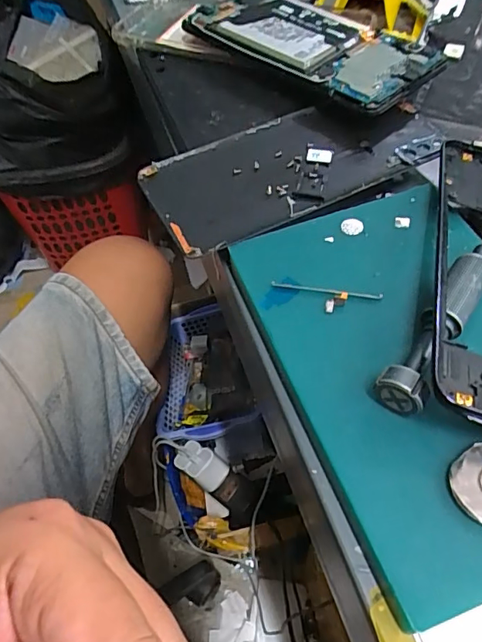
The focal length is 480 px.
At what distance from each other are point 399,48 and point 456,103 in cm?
4.7

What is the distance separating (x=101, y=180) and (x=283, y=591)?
0.807 m

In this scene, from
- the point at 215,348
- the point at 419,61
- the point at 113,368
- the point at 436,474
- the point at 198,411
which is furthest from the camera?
the point at 215,348

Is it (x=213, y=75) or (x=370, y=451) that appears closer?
(x=370, y=451)

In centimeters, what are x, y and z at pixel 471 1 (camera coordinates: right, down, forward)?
(15.2, -21.0, 32.4)

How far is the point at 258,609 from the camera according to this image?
0.761 meters

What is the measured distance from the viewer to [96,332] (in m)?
0.475

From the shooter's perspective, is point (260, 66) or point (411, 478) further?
point (260, 66)

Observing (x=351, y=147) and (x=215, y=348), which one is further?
(x=215, y=348)

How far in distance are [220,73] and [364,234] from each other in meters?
0.165

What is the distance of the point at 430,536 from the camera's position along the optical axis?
0.477 feet

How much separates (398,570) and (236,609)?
0.738 meters

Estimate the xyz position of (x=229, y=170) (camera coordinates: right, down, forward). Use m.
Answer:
(-0.006, -0.078, 0.255)

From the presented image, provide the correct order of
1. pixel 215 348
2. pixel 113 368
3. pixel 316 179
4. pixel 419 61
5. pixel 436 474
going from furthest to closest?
pixel 215 348 > pixel 113 368 > pixel 419 61 > pixel 316 179 > pixel 436 474

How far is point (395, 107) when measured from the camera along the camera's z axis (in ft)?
0.847

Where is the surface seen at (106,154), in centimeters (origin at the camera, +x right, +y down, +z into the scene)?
(-23.7, -29.4, 87.7)

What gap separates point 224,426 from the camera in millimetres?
658

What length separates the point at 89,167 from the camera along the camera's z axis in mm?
903

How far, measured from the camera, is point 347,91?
26.0 centimetres

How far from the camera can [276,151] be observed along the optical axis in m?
0.258

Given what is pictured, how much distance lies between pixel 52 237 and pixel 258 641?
2.834 ft

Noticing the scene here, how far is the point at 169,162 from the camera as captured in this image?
0.873 ft

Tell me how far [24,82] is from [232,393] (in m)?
0.597
